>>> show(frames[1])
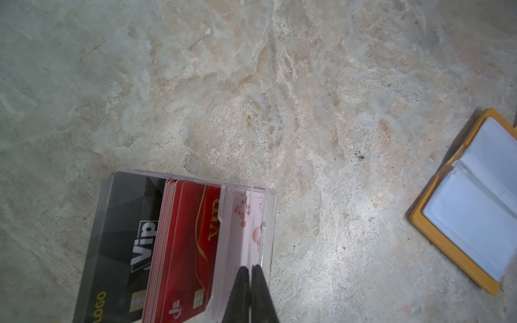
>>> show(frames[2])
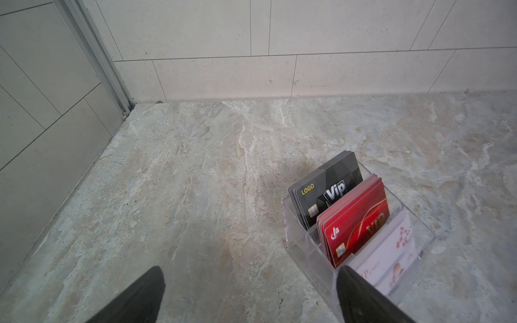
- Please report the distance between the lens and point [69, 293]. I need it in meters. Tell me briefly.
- It's 0.18 meters away.
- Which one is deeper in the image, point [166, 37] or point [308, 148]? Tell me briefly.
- That's point [166, 37].
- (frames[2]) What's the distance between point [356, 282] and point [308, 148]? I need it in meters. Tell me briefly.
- They're about 0.25 meters apart.
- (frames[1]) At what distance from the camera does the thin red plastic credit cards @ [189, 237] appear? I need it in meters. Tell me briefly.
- 0.12 meters from the camera.
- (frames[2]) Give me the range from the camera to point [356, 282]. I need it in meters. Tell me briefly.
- Roughly 0.08 meters.
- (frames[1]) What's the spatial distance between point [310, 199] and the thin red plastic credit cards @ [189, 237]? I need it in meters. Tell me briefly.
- It comes to 0.12 meters.
